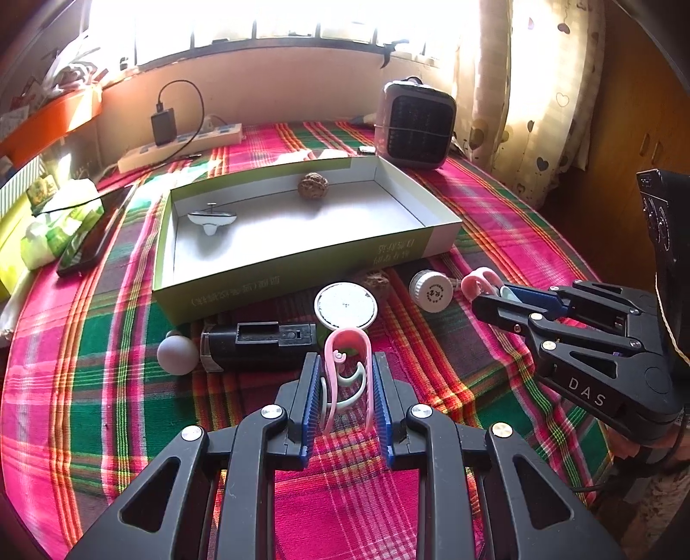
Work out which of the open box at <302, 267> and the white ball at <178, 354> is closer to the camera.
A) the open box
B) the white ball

B) the white ball

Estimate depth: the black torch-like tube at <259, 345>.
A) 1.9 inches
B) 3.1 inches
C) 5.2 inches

C) 5.2 inches

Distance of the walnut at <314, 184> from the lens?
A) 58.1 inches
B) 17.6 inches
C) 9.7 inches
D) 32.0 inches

C) 9.7 inches

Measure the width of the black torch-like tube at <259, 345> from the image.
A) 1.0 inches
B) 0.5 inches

A) 1.0 inches

